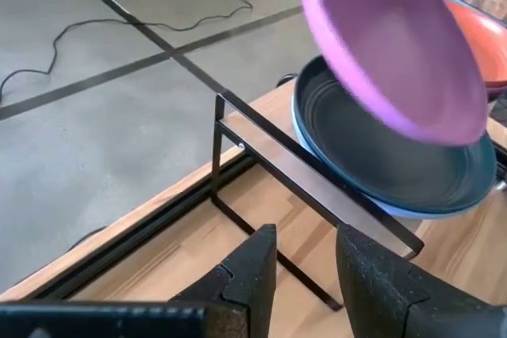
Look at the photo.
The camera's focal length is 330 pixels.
Relative to the gripper, the orange plate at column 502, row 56 is on the right.
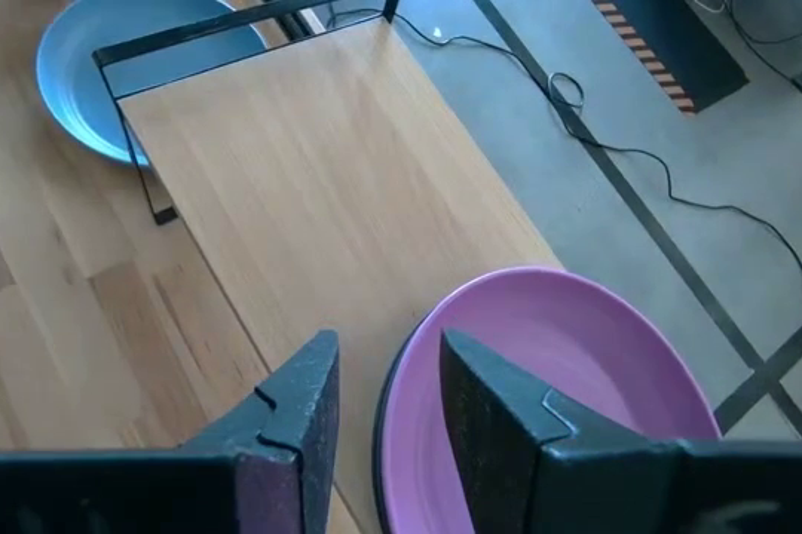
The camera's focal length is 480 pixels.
Relative to the gripper, the purple plate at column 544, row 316 is on the right.
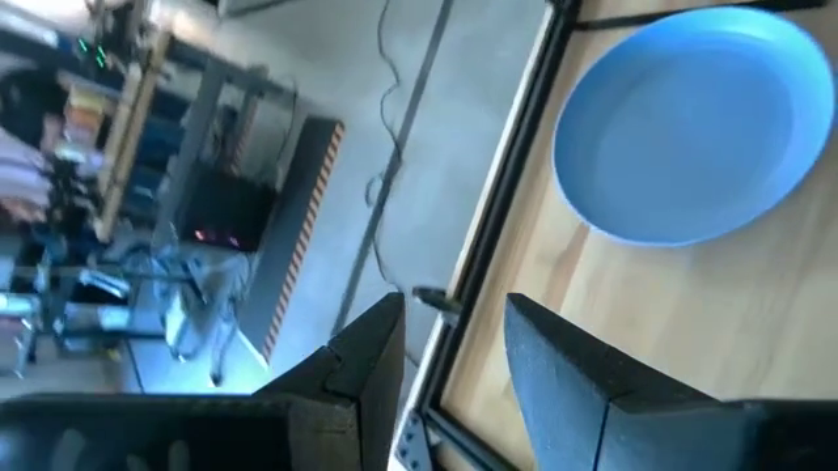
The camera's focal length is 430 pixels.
Relative to the gripper, the pale blue plate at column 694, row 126 is on the right.
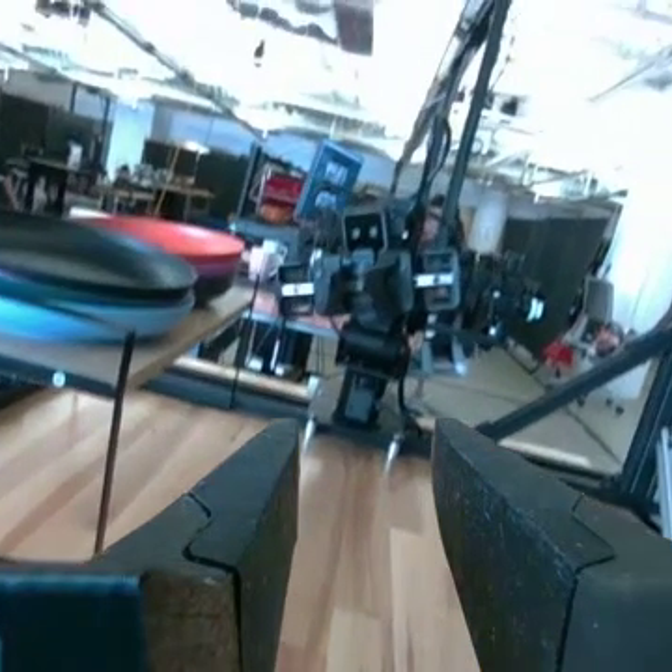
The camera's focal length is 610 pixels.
Relative to the gripper, the black plate at column 51, row 251 is on the left.
